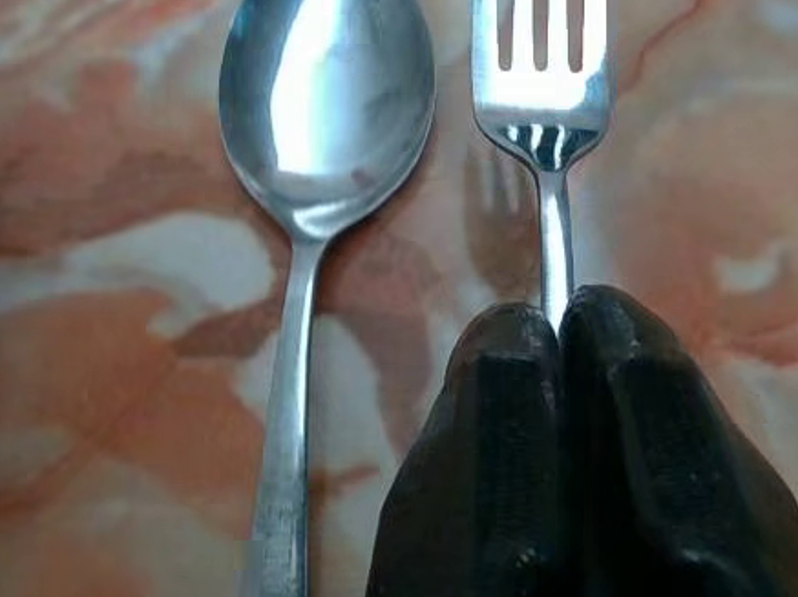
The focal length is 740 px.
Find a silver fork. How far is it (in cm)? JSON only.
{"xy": [546, 114], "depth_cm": 13.4}
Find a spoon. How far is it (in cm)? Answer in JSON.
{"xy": [327, 68], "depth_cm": 13.6}
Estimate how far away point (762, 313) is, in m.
0.138
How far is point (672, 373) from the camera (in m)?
0.074
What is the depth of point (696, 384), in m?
0.073
